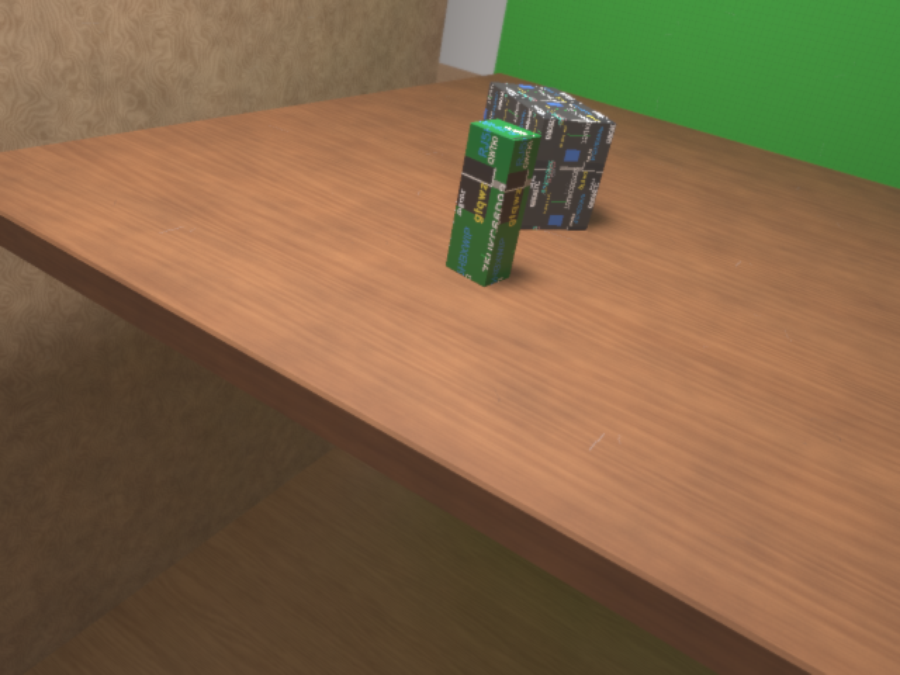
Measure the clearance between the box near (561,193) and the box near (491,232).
84 millimeters
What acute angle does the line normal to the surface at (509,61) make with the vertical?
90 deg
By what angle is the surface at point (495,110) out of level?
90 deg
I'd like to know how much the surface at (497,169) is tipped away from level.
90 deg
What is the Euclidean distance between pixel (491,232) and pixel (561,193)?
145 millimeters
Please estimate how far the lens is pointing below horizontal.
31 deg
